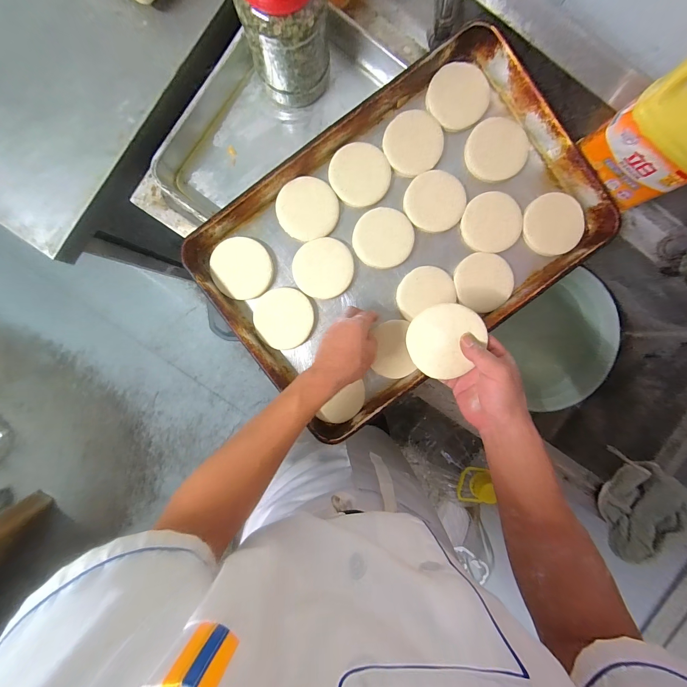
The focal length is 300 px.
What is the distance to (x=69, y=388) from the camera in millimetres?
1335

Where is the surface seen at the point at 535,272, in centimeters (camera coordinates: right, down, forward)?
(34.6, -12.8, 53.9)

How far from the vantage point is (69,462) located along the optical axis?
1.320m

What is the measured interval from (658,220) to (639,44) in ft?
0.954

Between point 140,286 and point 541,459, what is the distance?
1.531 metres

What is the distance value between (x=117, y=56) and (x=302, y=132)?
34.2 centimetres

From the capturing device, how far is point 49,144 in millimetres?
531

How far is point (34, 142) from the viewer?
52.9 cm

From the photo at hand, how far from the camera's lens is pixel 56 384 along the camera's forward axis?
1335 mm

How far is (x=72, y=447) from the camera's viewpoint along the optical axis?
4.375ft

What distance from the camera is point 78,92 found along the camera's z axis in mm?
529

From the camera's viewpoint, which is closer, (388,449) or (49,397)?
(388,449)

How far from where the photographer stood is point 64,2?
0.530 meters

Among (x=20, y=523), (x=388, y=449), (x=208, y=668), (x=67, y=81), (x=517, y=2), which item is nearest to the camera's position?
(x=208, y=668)

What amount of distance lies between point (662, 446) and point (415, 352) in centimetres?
64.1

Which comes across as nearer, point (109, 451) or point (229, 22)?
point (229, 22)

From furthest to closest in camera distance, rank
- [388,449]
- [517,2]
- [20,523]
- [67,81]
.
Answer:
[20,523]
[388,449]
[67,81]
[517,2]

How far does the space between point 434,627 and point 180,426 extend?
142.5 cm

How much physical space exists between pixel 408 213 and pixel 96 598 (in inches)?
22.79

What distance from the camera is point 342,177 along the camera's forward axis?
50.2 centimetres

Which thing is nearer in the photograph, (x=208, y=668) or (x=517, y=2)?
(x=208, y=668)

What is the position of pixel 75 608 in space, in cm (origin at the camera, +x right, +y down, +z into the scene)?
(-18.4, 18.2, 20.5)

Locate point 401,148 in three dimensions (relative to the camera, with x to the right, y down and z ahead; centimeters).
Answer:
(9.7, -32.8, 50.5)
